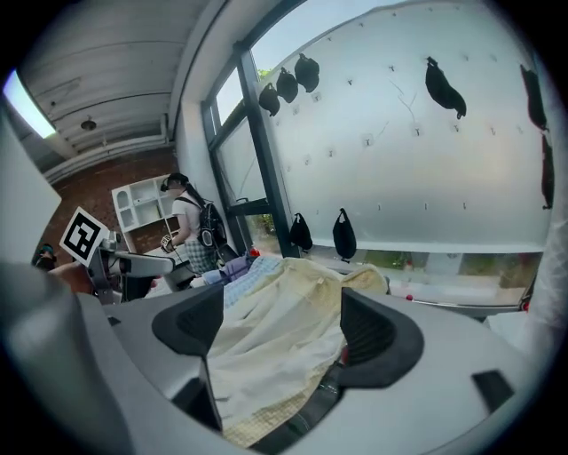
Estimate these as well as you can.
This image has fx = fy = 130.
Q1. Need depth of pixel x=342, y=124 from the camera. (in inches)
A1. 20.9

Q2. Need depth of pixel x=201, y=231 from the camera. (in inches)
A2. 45.1

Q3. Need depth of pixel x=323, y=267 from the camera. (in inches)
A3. 15.7

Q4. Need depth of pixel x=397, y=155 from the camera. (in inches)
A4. 16.7

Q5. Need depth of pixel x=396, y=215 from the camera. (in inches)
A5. 20.0

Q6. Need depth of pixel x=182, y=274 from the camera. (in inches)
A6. 80.4

